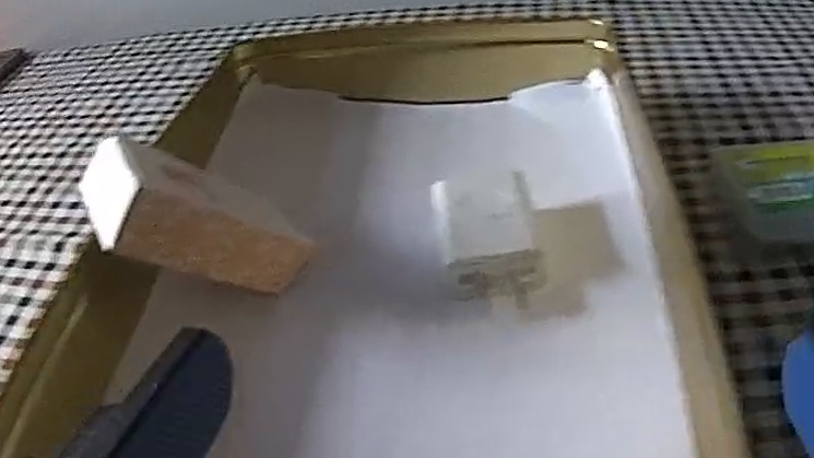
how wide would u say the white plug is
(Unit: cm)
3.3 centimeters.

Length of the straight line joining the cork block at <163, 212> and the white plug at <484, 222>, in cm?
11.0 centimeters.

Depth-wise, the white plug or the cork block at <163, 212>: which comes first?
The cork block.

